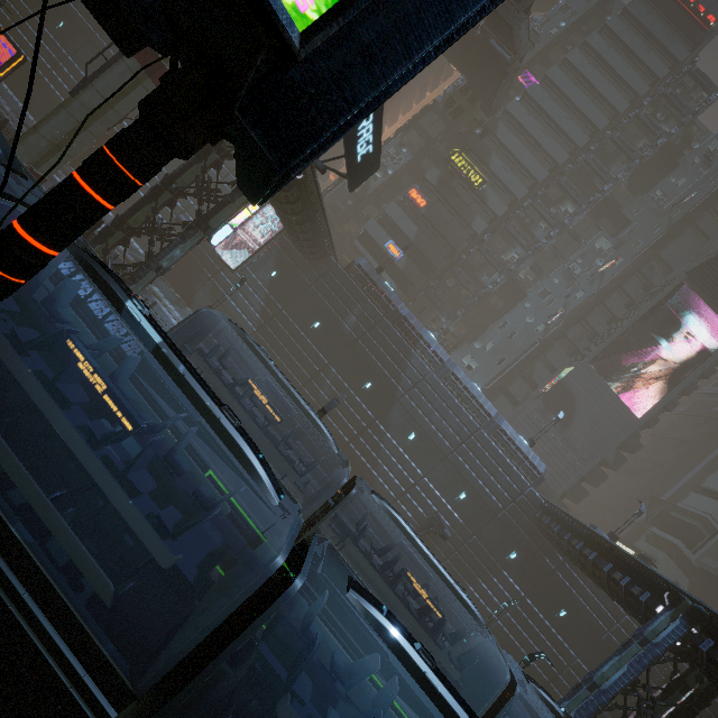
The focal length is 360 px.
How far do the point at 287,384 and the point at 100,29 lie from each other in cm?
4094

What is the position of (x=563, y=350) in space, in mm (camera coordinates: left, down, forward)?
(-24577, -1010, 43094)

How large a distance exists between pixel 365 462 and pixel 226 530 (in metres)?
18.0

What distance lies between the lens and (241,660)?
7.65 metres

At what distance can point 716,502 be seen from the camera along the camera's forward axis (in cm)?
4753

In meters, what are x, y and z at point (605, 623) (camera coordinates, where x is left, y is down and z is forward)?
(-19.10, 20.49, 27.84)

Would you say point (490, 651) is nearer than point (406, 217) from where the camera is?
Yes

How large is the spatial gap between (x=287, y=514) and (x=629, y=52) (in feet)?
194

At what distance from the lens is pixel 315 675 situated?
6.80 m

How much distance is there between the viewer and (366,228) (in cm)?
4003

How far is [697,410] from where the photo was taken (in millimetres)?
64125

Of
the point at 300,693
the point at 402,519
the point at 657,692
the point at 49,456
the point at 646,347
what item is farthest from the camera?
the point at 646,347

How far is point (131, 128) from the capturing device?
7.02 ft

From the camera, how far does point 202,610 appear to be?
20.8 feet

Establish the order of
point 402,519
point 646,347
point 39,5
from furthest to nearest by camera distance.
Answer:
1. point 646,347
2. point 39,5
3. point 402,519

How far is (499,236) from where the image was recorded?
42.7 metres

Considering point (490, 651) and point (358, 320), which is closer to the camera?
point (490, 651)

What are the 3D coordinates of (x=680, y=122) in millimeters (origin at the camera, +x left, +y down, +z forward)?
(-37183, -27320, 41531)

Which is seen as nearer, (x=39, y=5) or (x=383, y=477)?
(x=383, y=477)

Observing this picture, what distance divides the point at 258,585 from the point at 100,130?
25.1 metres

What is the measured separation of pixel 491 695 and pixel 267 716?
852 centimetres

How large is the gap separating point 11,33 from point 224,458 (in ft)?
153

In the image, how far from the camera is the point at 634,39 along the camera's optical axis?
133 feet
